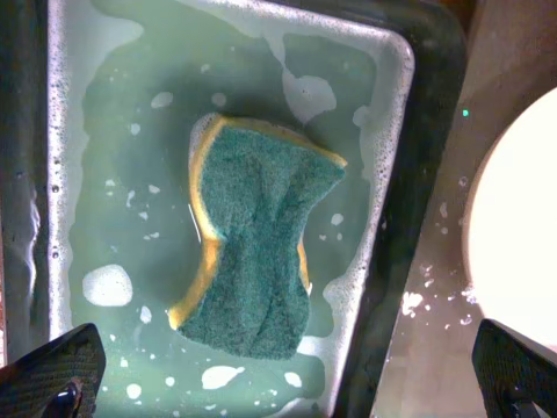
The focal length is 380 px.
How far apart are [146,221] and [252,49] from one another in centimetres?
10.3

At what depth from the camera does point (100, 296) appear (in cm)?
20.8

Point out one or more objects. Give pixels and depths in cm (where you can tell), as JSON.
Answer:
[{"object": "tub", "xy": [94, 174], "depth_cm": 19.0}, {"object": "sponge", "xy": [257, 245]}, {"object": "tray", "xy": [369, 311], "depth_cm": 23.3}]

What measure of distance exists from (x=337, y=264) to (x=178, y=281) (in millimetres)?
93

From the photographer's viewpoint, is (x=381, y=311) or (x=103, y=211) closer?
(x=103, y=211)

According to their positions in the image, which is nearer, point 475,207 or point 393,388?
point 475,207

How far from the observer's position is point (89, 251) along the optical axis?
200 mm

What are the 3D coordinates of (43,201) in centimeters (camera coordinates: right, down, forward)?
(-11.4, -0.4, 18.6)

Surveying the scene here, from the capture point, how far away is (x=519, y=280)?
0.793 ft

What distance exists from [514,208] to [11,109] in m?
0.269

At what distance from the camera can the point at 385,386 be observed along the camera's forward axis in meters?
0.267

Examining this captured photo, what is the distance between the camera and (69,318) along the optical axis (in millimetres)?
209

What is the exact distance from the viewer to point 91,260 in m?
0.202

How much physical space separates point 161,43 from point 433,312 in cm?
23.3

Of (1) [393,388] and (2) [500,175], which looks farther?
(1) [393,388]

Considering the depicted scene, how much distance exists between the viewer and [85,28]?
17.0cm

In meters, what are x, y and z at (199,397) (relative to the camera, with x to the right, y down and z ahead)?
(-0.050, 0.119, 0.239)

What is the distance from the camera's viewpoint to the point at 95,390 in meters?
0.095
